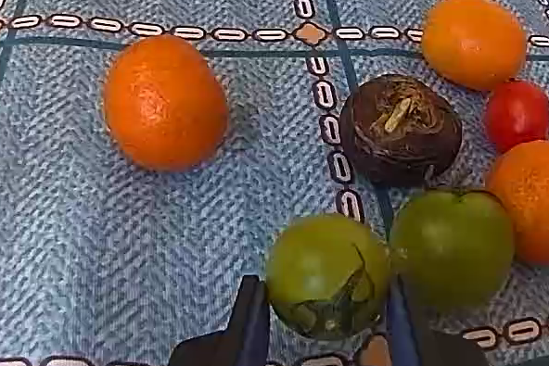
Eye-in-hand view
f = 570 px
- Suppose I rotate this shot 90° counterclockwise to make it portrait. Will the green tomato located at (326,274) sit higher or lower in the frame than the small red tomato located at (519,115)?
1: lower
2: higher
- 1
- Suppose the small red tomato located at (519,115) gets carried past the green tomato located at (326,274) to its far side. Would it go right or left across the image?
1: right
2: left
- 2
